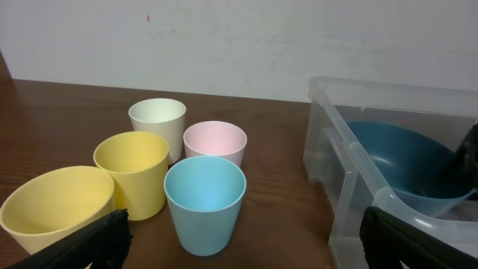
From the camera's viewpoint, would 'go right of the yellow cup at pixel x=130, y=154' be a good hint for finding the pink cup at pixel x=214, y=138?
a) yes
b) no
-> a)
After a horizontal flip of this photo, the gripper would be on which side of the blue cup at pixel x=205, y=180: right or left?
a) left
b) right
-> a)
